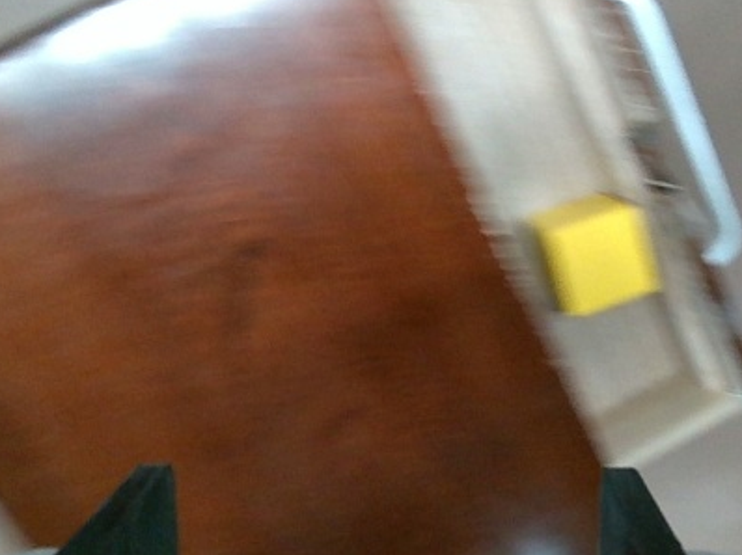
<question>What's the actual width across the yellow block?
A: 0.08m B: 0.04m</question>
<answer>A</answer>
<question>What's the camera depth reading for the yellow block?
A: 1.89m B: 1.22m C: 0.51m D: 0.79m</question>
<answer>C</answer>
